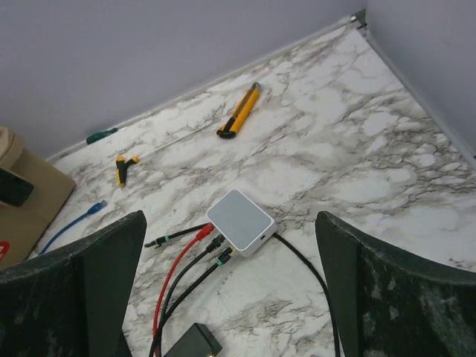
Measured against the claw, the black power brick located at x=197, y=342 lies left.
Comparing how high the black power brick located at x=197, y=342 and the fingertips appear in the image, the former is lower.
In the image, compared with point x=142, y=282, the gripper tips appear higher.
